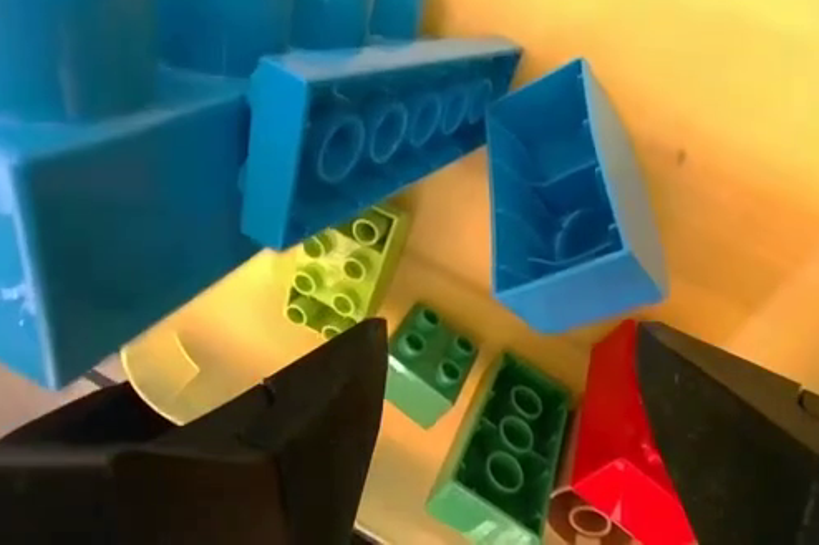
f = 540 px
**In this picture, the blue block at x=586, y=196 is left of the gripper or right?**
right

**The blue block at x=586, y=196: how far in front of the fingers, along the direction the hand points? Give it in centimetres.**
around 3.8 centimetres

